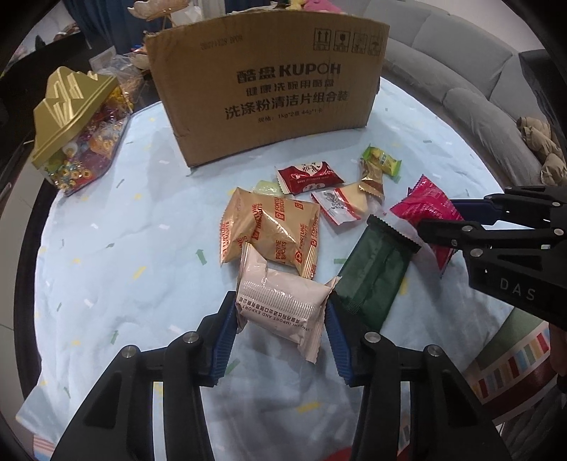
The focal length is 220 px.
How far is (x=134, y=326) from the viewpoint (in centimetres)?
14.1

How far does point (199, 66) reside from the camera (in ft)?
0.40

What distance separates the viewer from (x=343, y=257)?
16.8 cm

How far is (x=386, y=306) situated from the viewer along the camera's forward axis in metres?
0.14

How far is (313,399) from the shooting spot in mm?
119

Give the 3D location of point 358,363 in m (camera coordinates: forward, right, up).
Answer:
(0.063, 0.027, -0.042)

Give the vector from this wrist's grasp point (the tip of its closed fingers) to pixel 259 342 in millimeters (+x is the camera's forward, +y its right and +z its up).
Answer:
(9, -15, -35)

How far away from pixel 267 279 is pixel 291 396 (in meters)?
0.09

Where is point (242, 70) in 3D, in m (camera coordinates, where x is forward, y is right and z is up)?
(0.140, -0.033, 0.143)

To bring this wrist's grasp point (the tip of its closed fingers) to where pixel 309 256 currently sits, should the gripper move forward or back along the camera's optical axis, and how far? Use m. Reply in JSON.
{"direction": "forward", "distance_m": 0.019}

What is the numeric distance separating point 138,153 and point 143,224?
13.8cm

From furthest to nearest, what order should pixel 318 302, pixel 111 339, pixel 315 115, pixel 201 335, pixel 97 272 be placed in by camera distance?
pixel 315 115 > pixel 97 272 > pixel 111 339 > pixel 318 302 > pixel 201 335

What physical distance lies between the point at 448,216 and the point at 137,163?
13.45 inches

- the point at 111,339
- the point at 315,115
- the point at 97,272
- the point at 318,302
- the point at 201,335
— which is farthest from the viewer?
the point at 315,115

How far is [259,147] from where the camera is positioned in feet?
0.74

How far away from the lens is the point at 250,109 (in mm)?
178

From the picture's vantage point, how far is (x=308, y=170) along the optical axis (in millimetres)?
188

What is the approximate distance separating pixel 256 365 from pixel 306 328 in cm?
6.0

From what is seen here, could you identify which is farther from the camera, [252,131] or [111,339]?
[252,131]

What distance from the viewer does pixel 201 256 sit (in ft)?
0.56

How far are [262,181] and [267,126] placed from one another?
0.06 meters

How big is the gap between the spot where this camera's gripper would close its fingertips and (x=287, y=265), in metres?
0.03

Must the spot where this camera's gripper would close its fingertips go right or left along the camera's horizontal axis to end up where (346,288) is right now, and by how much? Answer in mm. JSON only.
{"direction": "right", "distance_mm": 47}

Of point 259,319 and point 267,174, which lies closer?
point 259,319

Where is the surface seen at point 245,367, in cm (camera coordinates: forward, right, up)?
(13.1, -2.5, -8.7)

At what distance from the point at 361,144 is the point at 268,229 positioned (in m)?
0.18

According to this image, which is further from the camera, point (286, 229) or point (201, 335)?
point (286, 229)
